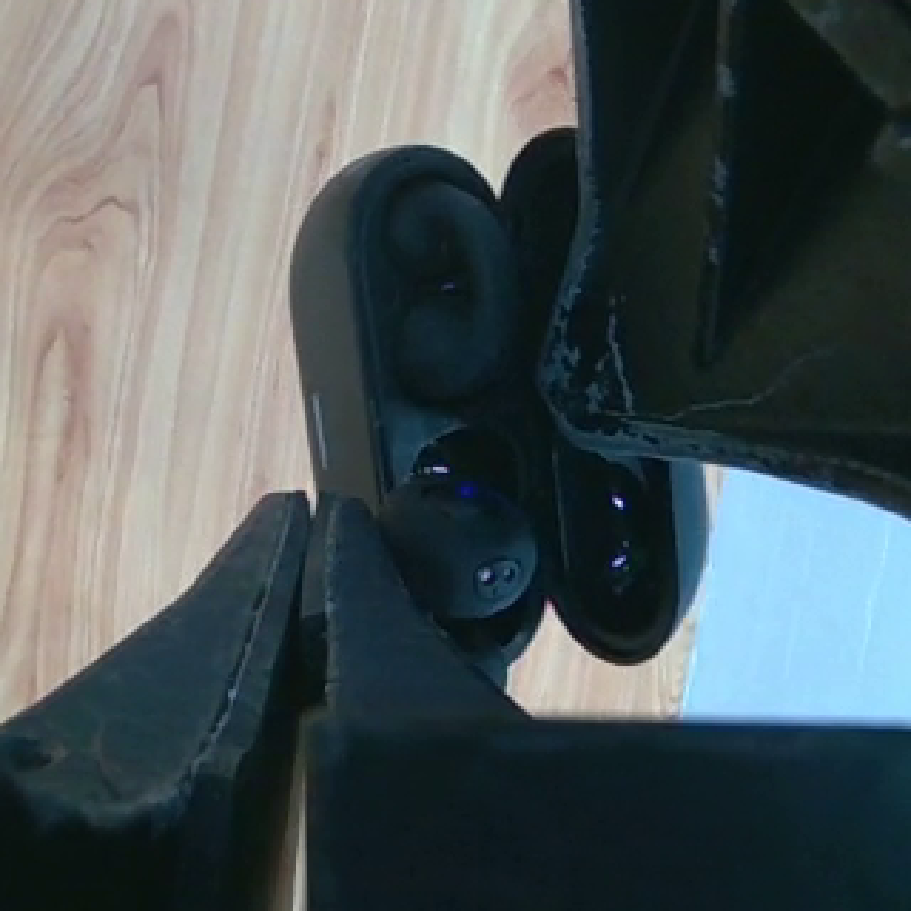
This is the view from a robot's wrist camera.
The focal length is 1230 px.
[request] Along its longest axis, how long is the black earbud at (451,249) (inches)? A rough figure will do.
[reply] 1in
